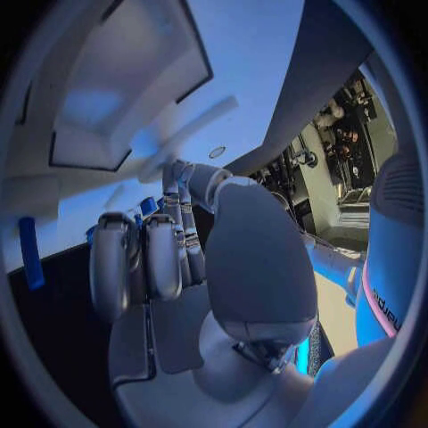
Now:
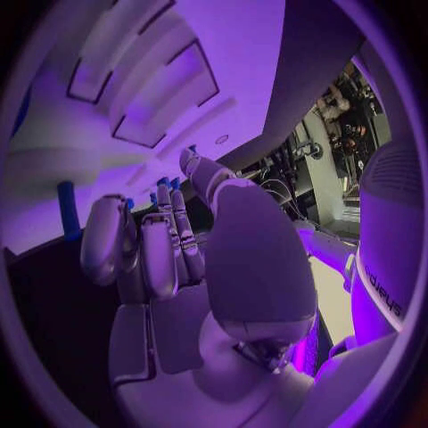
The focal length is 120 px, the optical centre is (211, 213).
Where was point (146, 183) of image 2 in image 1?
[128, 203]
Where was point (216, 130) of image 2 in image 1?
[210, 141]
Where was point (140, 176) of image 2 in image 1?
[119, 198]
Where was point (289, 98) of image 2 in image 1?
[296, 104]
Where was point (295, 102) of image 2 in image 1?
[301, 110]
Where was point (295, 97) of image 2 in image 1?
[302, 103]
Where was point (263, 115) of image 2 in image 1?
[266, 123]
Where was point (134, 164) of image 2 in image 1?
[107, 185]
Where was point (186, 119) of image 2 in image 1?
[168, 126]
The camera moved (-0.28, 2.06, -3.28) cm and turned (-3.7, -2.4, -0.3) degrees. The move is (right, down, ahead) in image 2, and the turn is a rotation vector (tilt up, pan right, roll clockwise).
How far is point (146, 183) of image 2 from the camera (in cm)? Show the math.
Match in image 1: (128, 203)
Lens distortion: too large to triangulate
Depth by eye ~ 19.3 cm
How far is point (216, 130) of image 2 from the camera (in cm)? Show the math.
Match in image 1: (210, 141)
Lens distortion: too large to triangulate
Depth by eye ~ 14.9 cm
